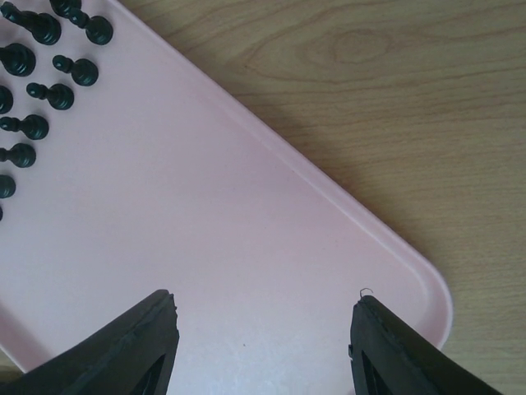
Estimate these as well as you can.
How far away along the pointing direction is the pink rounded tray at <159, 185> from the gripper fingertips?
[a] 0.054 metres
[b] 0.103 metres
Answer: [b]
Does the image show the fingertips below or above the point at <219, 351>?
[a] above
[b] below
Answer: [a]
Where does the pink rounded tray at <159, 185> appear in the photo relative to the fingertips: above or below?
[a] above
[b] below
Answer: [a]
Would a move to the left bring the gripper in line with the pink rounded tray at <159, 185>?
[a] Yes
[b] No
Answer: [a]
